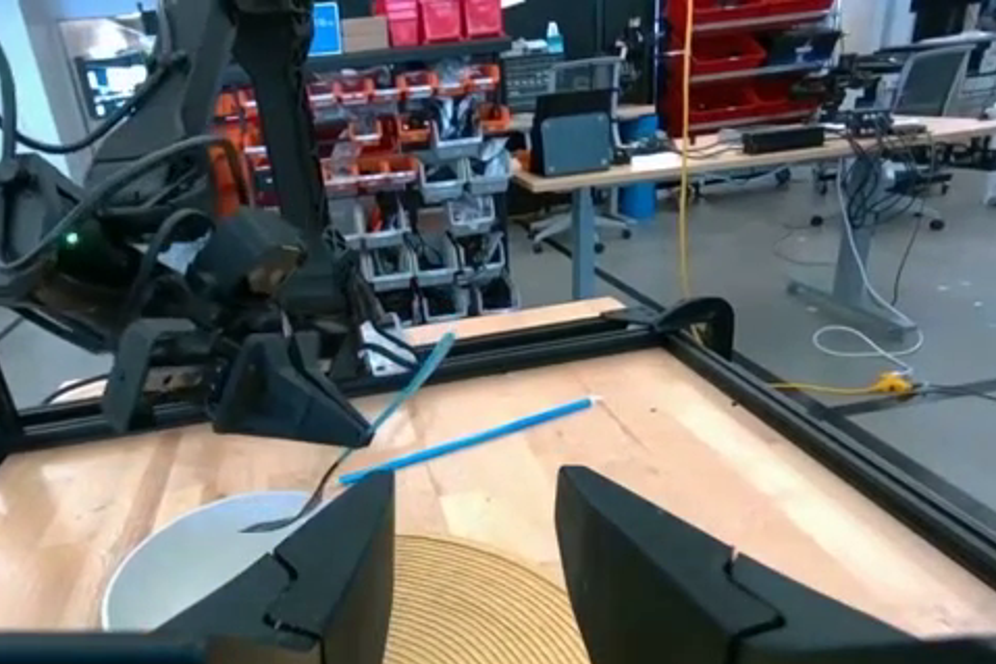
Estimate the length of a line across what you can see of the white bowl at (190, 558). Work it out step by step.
Actual size ≈ 12.9 cm
Opposite edges: (102, 616), (289, 491)
Size in pixels = √((289 − 102)² + (616 − 491)²) = 225 px
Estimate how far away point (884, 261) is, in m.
3.124
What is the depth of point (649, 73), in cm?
387.9
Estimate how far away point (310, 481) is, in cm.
58.7
